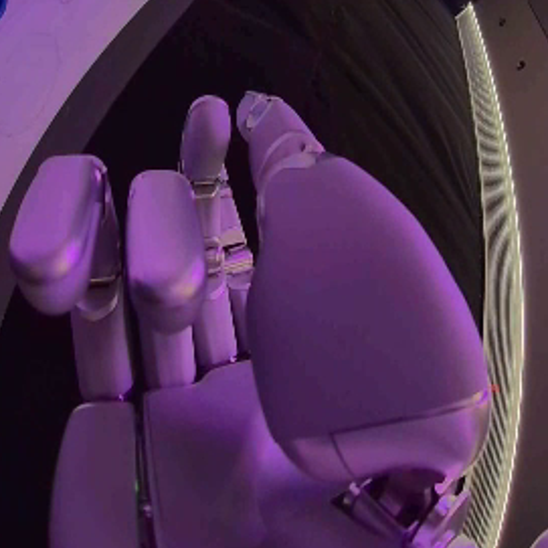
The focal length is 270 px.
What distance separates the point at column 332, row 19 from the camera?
86.0 cm.
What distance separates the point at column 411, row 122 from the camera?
110.4 cm.
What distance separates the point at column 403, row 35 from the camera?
119.0 cm.
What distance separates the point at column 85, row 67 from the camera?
17.8 cm.
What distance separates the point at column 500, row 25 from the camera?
143.3 cm.
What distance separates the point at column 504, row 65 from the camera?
144.2 cm.
